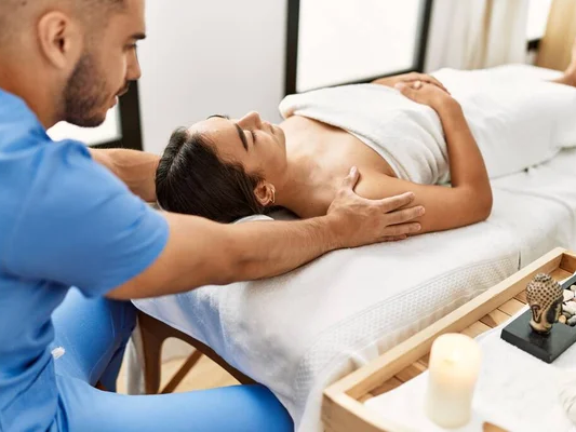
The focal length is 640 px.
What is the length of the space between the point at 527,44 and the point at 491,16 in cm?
55

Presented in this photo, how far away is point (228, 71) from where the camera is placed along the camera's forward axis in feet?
7.21

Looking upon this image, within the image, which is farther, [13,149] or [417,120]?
[417,120]

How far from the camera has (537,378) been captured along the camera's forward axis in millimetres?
1035

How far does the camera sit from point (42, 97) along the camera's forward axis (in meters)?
0.90

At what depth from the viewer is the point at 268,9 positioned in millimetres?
2234

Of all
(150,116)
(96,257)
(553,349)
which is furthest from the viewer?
(150,116)

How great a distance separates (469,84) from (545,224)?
2.13 ft

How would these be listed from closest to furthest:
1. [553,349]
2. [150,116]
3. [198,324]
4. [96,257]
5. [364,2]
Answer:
[96,257], [553,349], [198,324], [150,116], [364,2]

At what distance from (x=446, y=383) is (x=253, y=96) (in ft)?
5.27

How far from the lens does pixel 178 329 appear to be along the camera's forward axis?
4.56 feet

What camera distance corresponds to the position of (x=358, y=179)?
141cm

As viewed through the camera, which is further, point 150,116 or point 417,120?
point 150,116

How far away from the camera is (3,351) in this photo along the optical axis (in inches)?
36.4

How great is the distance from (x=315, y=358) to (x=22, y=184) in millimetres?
544

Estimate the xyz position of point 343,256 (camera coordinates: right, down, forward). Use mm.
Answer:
(107, 79, 1245)

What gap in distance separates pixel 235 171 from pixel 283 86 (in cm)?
116

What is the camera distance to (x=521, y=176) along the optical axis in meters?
1.80

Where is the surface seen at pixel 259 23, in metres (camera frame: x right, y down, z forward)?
(-0.10, -0.67, 2.23)

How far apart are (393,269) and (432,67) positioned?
199 cm

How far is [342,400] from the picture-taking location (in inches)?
38.0

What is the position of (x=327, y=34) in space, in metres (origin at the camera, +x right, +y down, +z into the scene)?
(0.17, -0.78, 2.75)

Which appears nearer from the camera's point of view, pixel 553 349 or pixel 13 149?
pixel 13 149
